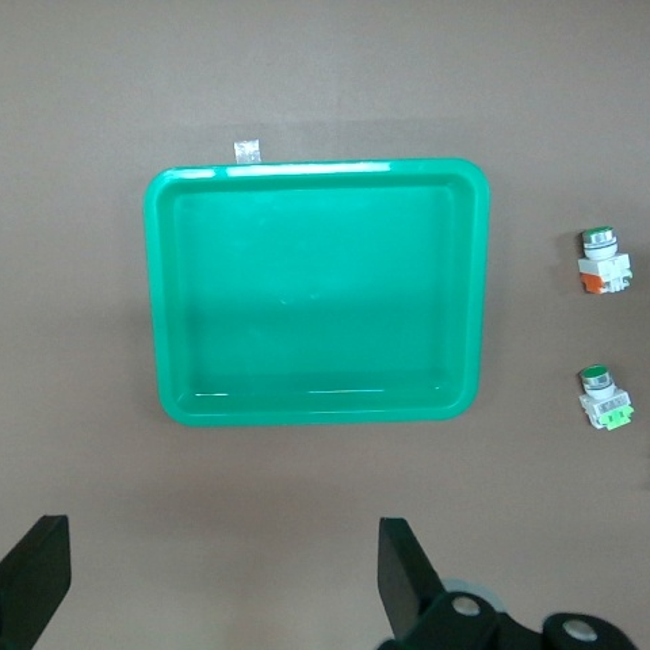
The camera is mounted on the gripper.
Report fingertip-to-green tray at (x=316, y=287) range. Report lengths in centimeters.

~40.1 cm

